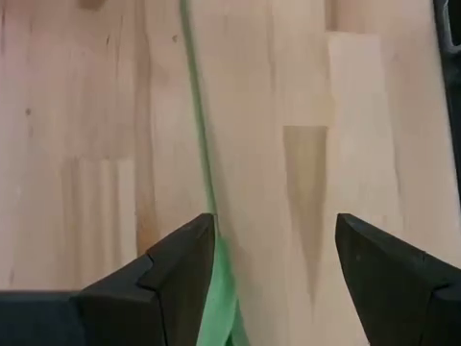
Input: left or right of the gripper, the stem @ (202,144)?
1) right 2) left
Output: 2
